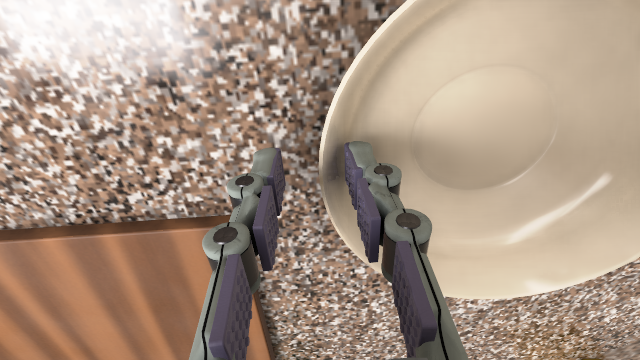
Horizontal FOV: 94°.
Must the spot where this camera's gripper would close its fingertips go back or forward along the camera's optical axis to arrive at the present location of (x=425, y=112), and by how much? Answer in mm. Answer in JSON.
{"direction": "forward", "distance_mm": 28}

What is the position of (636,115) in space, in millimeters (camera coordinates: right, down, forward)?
(157, -32, 148)

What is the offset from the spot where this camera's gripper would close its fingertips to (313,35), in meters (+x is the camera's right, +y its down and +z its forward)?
(-0.001, -0.075, 0.011)

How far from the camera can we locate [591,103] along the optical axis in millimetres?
152

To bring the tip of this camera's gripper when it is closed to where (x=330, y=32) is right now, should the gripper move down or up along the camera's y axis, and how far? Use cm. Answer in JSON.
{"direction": "up", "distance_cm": 7.6}

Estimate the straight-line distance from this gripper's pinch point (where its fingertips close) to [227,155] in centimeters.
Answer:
7.3

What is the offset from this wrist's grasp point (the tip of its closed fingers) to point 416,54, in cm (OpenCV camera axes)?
(4.9, -6.2, 0.4)

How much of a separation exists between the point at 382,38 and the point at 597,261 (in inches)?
6.73

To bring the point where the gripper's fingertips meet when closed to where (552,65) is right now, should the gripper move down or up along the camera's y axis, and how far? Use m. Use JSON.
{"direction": "up", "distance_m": 0.058}

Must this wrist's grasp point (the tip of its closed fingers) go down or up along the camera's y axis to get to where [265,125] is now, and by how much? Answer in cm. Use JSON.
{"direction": "up", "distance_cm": 3.4}

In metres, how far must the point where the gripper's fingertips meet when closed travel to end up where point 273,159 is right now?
0.022

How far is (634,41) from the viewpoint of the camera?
13.0 cm

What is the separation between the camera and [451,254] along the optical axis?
0.645ft

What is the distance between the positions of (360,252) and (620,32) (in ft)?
0.514

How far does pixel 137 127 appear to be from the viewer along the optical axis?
0.173 metres

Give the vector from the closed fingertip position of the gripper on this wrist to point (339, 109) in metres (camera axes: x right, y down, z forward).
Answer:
(0.011, -0.032, -0.012)

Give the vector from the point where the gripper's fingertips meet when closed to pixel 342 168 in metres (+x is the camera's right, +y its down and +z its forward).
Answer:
(0.014, -0.008, 0.021)

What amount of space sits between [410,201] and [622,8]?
0.128m

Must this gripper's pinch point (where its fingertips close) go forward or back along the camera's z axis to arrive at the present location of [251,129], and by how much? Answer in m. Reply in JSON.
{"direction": "forward", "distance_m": 0.037}

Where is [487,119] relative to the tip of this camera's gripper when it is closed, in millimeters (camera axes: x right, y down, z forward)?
(96, -35, 27)
